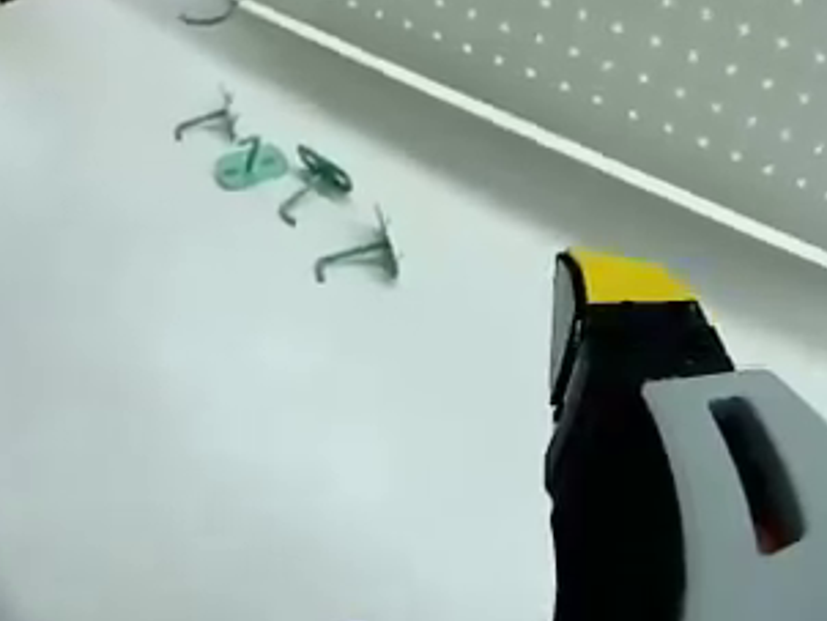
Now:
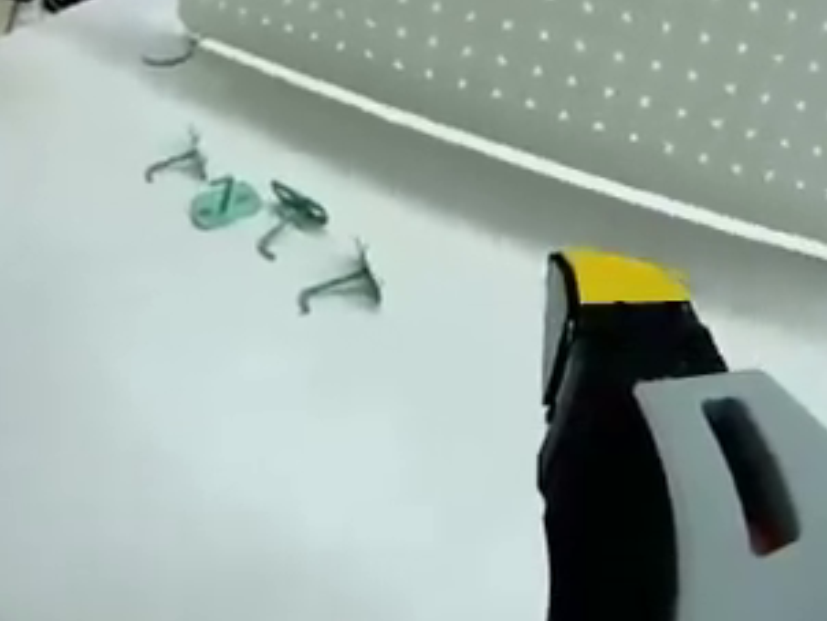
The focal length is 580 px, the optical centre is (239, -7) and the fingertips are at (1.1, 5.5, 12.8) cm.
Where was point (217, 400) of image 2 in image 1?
[226, 364]
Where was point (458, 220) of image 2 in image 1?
[482, 196]
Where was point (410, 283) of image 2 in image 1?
[428, 257]
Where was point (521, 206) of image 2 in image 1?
[547, 188]
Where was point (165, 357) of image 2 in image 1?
[180, 317]
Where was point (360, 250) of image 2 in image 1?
[381, 221]
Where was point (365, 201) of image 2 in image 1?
[390, 170]
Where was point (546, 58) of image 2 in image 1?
[583, 40]
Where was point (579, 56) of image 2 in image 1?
[616, 39]
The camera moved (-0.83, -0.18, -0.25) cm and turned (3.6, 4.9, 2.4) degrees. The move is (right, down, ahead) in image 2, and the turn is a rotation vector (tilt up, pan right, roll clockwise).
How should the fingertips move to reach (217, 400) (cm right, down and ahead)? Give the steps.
Match in image 1: (226, 364)
Lens distortion: too large to triangulate
Depth ≈ 22.2 cm
Right of the camera ≈ -1.0 cm
Down from the camera ≈ 19.1 cm
Offset = (right, down, depth) - fingertips = (-1.0, 19.1, 22.2) - (1.1, 5.5, 12.8) = (-2.1, 13.6, 9.4) cm
If I closed now, would that point be between the fingertips? no
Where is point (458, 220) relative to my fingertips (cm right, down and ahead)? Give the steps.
Match in image 1: (482, 196)
Lens distortion: too large to triangulate
Depth ≈ 31.9 cm
Right of the camera ≈ 13.5 cm
Down from the camera ≈ 14.0 cm
Offset = (right, down, depth) - fingertips = (13.5, 14.0, 31.9) - (1.1, 5.5, 12.8) = (12.4, 8.5, 19.1) cm
If I closed now, would that point be between the fingertips? no
